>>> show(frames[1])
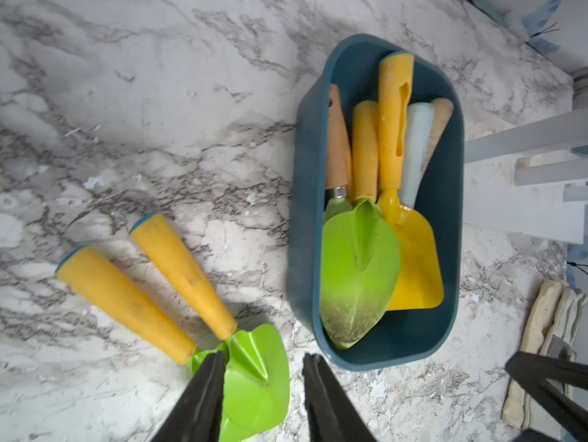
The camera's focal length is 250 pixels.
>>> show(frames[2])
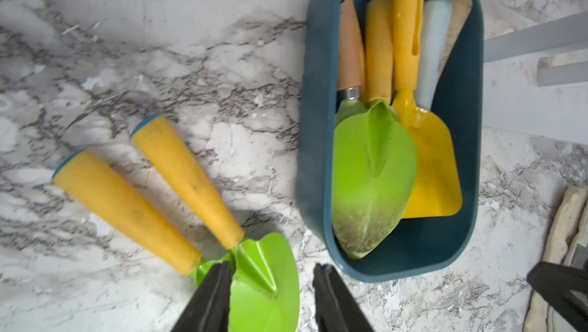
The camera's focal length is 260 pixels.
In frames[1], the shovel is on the right.
